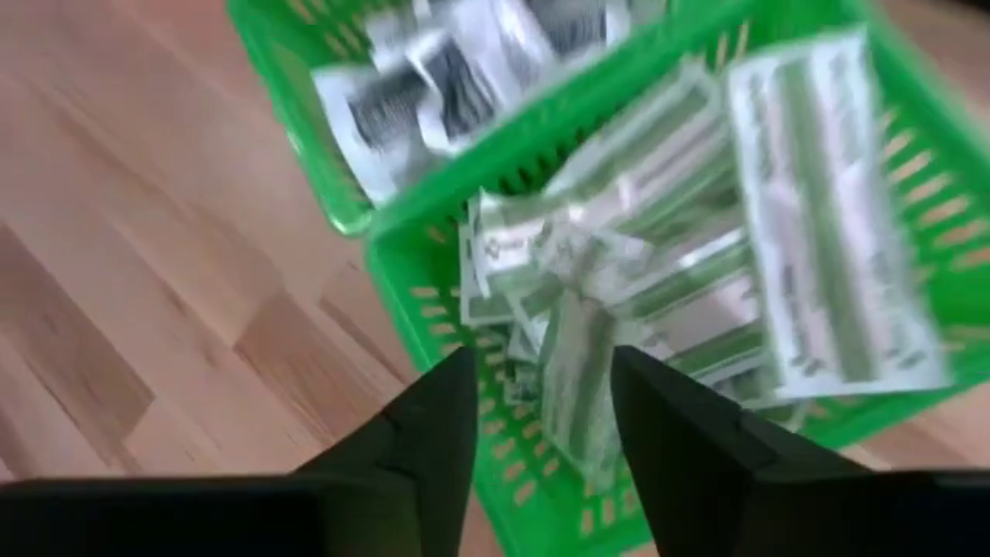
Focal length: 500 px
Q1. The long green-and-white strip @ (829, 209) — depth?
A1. approx. 4.9 inches

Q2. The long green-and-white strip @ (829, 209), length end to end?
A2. approx. 3.5 inches

